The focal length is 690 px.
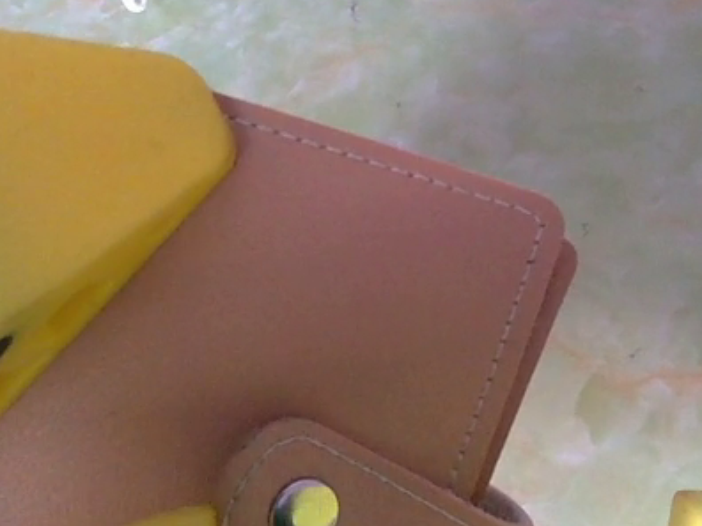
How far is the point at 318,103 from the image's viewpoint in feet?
0.943

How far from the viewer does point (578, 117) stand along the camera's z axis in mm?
222

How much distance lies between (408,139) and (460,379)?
0.178 metres

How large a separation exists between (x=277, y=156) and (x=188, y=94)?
0.013m

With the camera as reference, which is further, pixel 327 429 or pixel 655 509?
pixel 655 509

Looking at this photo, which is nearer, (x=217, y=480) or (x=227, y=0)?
(x=217, y=480)

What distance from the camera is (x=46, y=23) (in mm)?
415

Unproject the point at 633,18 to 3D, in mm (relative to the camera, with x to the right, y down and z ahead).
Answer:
(93, -81, 217)

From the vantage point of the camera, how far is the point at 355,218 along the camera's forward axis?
9.2 centimetres

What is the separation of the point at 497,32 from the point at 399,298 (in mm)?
184

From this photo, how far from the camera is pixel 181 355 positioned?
92mm

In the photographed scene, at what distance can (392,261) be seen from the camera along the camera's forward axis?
3.61 inches

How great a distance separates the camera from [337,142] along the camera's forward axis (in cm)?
9.2

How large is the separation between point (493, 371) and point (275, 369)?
0.029m

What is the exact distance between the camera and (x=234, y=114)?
9.2cm

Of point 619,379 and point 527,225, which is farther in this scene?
point 619,379

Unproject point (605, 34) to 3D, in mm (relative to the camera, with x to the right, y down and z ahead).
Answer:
(85, -77, 222)
